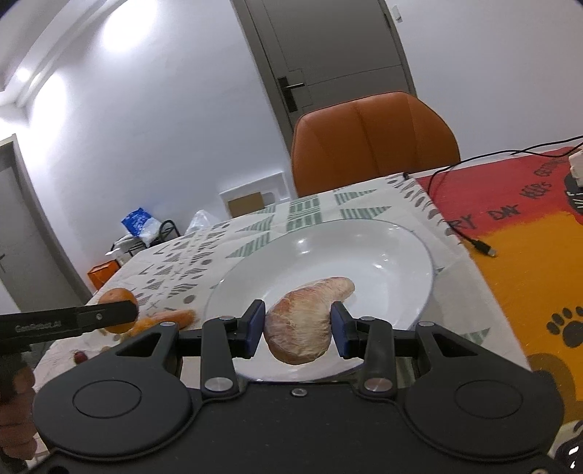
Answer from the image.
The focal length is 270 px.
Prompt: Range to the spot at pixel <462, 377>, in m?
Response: The depth is 0.053m.

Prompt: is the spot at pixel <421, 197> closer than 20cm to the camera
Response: No.

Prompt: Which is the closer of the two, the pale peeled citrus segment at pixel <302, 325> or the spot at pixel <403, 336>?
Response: The spot at pixel <403, 336> is closer.

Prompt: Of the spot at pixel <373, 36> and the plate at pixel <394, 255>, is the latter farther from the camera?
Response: No.

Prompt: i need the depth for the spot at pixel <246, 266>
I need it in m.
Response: About 0.301m from the camera.

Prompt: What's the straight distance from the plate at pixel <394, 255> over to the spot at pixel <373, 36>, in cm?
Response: The distance is about 166.1cm.

